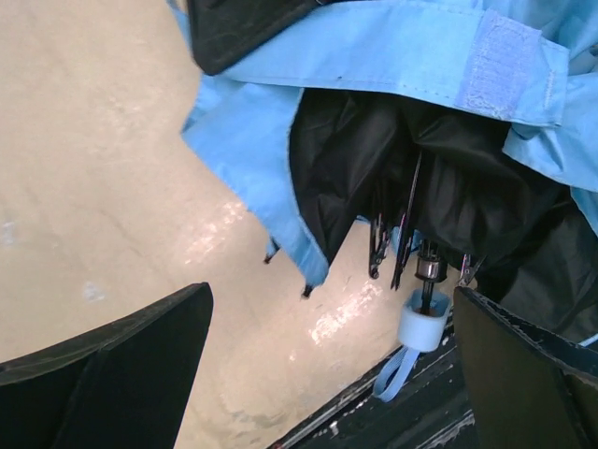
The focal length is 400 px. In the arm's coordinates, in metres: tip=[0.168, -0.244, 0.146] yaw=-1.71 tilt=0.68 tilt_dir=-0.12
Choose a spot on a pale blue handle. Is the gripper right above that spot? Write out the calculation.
Pale blue handle: pixel (423, 324)
Going straight down, the gripper lands at: (333, 280)
Offset right in the image ~ 0.051 m
Offset up in the image ~ -0.047 m
Image right, in the arm's axes = (cos(yaw), sin(yaw)) = (cos(-1.71), sin(-1.71)) = (-0.139, -0.990)
Image up, in the arm's axes = (-sin(yaw), cos(yaw)) = (0.990, -0.139)
Move = offset right * image right + offset up * image up = 0.051 * (-0.139, -0.990) + (-0.047) * (0.990, -0.139) = (-0.054, -0.044) m
Target = tip + move = (0.168, -0.244) + (-0.054, -0.044) = (0.114, -0.288) m
Length of the move = sqrt((-0.054)**2 + (-0.044)**2) = 0.070 m
Lined up (within 0.02 m)? 0.070 >= 0.02, so no
